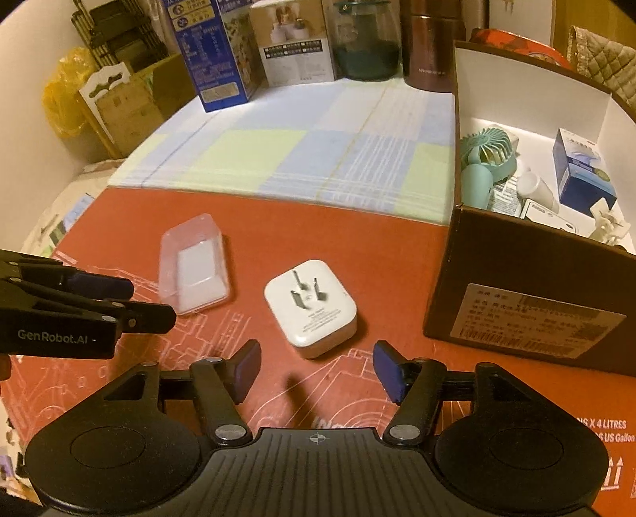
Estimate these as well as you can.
So how far away from us is the point at (175, 475) in this picture?
A: 6.9 cm B: 4.1 cm
Answer:
B
Say how much deeper the point at (349, 157) sits than the point at (185, 241).
A: 22.1 cm B: 10.1 cm C: 4.6 cm
Answer:
C
Along the viewing direction, how far away is the point at (196, 178)?
A: 62.1 cm B: 36.0 cm C: 20.8 cm D: 107.2 cm
Answer:
B
Say whether the point at (309, 150) sits closer to the lens than the point at (308, 449) does.
A: No B: Yes
Answer:
A
the depth at the point at (187, 82)?
A: 752.9 cm B: 386.2 cm C: 198.1 cm D: 101.6 cm
Answer:
D
Straight-line distance, the point at (196, 178) to the point at (175, 475)?
A: 18.1 cm B: 38.2 cm
Answer:
B
